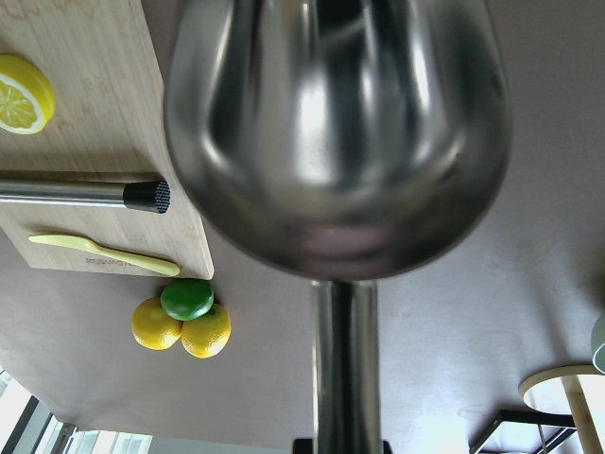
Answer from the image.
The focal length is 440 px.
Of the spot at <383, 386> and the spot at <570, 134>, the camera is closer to the spot at <570, 134>.
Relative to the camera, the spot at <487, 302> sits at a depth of 53.6 centimeters.
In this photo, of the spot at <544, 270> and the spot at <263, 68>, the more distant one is the spot at <544, 270>.
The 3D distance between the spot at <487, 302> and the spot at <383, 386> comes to 27.4 centimeters.
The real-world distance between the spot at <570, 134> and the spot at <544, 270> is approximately 17.9 centimeters.
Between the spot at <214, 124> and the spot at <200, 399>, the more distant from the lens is the spot at <200, 399>.
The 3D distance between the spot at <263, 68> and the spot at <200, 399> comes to 84.8 centimeters.
